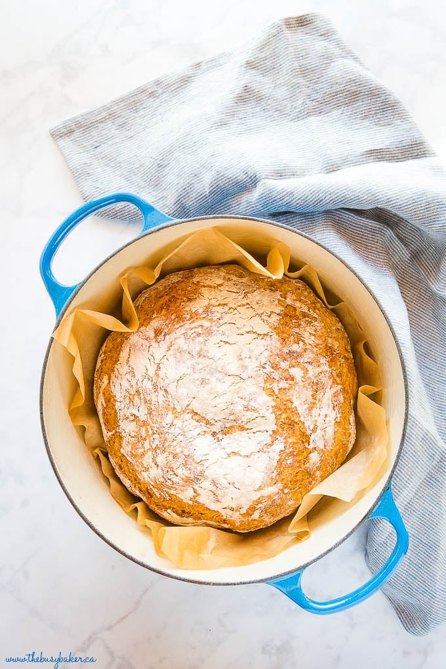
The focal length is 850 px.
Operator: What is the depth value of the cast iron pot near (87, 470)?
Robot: 64.6 cm
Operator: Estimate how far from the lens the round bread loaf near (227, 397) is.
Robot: 62.9 cm
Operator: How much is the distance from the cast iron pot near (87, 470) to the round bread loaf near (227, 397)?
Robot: 12.1 cm
